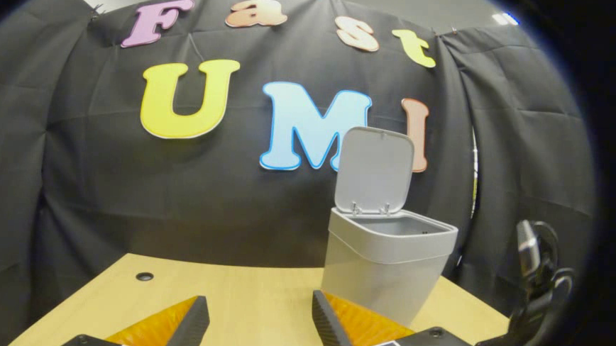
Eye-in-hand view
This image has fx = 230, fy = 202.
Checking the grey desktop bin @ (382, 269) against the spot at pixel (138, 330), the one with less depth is the spot at pixel (138, 330).
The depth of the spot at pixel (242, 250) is 72 cm.
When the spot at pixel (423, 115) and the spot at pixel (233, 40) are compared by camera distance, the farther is the spot at pixel (423, 115).
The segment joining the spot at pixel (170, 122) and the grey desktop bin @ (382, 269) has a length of 75 cm.
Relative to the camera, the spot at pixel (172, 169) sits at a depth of 64 cm.
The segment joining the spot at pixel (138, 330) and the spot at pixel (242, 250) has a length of 70 cm.
